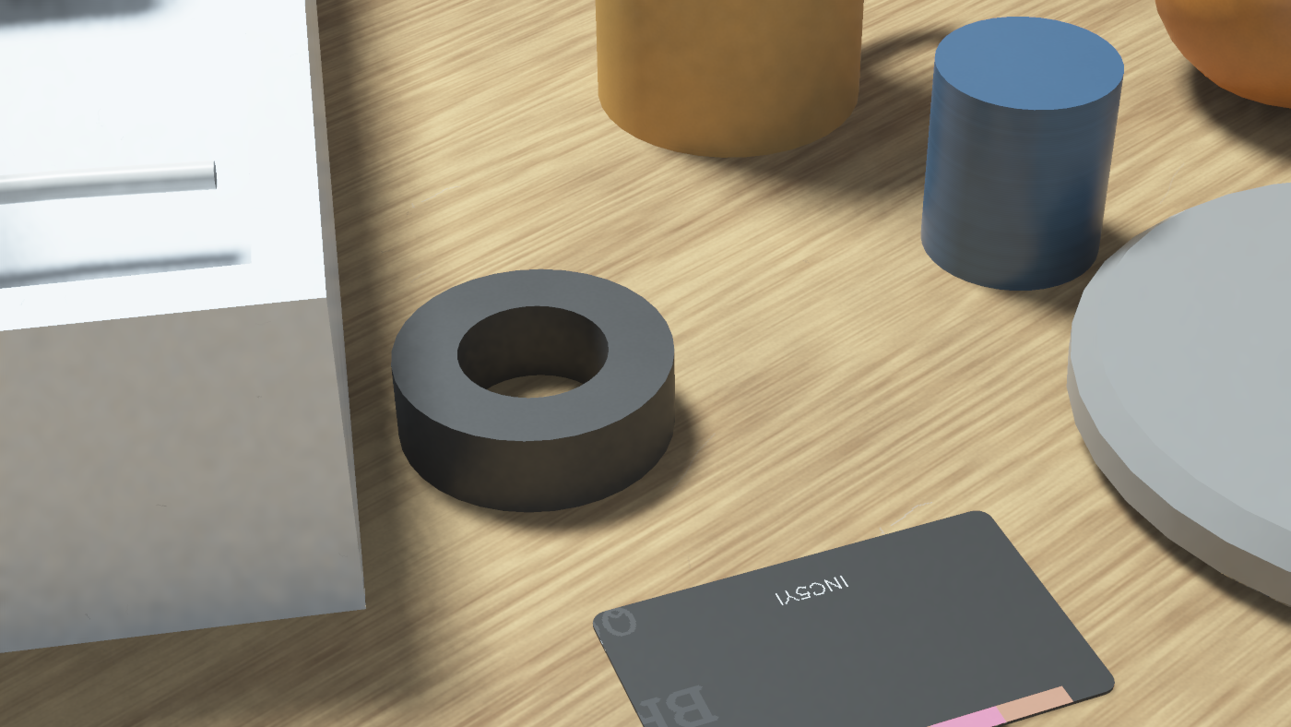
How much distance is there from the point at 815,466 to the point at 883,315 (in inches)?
2.21

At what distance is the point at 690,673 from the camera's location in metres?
0.402

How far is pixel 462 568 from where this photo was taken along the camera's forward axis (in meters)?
0.426

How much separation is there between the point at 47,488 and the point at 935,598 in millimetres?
169

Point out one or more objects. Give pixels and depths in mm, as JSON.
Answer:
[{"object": "card", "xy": [859, 639], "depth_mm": 408}]

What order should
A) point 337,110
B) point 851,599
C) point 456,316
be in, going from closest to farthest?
point 851,599
point 456,316
point 337,110

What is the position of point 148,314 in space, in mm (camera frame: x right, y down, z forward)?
(-86, -9, 369)

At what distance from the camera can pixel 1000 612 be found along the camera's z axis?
41.4 centimetres

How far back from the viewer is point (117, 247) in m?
0.512

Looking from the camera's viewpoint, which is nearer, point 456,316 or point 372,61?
point 456,316

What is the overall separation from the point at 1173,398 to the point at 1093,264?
7.6 cm

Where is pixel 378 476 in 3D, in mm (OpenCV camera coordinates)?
(-56, 24, 449)

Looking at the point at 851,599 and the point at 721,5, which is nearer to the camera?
the point at 851,599

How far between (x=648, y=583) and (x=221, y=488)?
0.086 m

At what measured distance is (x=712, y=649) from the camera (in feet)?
1.334

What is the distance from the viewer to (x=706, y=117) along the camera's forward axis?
54.0 cm

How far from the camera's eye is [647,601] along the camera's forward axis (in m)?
0.417

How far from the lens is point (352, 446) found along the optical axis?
457mm
